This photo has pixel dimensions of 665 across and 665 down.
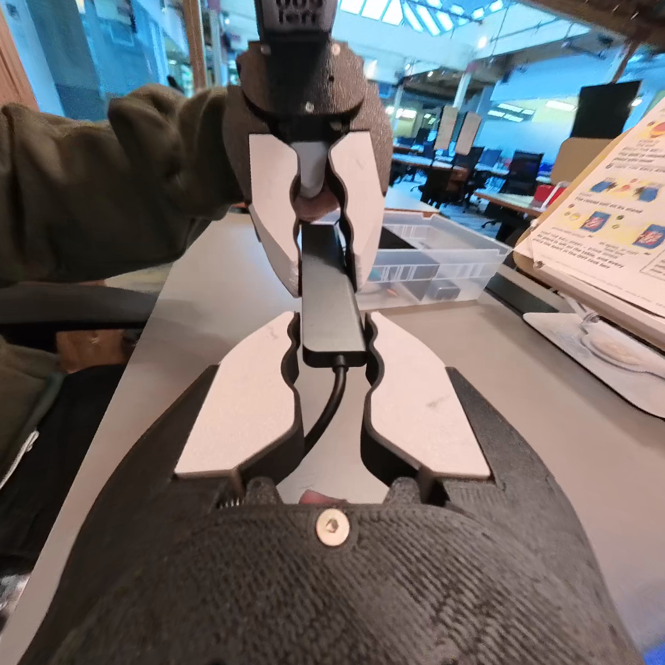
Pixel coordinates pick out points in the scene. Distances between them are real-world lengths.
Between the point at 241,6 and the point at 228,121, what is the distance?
7.046 meters

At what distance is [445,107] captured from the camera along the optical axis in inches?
95.07

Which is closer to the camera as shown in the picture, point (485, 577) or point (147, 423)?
point (485, 577)

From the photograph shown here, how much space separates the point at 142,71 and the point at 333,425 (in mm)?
6614

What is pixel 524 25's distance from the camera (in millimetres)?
4862

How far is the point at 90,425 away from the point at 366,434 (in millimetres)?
307

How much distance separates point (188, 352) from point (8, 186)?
0.191m

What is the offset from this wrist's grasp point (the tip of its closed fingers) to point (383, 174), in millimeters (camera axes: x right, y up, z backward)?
(30, 85, -19)

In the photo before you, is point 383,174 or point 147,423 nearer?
point 383,174

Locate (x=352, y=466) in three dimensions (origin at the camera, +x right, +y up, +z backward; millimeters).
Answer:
(17, -110, -229)

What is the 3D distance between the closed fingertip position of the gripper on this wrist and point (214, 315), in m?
0.278

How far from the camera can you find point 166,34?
181.98 inches

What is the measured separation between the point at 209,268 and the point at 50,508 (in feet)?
1.194

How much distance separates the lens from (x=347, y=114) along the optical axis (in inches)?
6.46

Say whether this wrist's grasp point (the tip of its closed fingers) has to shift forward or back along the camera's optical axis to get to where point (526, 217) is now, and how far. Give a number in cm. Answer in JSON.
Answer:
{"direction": "forward", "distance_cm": 176.2}

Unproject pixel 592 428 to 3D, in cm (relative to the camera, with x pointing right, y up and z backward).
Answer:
(28.1, -10.3, -30.1)

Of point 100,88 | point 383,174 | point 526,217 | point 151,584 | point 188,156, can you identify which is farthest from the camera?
point 100,88

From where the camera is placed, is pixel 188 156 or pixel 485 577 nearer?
pixel 485 577

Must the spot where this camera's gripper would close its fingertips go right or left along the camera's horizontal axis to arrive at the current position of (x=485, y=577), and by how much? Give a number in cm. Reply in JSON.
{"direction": "right", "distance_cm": 2.4}

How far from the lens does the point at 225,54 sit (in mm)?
4969

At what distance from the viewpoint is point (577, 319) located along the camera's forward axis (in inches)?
19.90

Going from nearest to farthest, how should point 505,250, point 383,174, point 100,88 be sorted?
1. point 383,174
2. point 505,250
3. point 100,88

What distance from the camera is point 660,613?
0.178 meters

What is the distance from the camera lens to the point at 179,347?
0.315 meters

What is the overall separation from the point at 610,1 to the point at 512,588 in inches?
312.20

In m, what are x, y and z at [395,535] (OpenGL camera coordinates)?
(0.011, -0.036, -0.049)

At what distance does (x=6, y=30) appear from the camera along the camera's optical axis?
0.561 meters
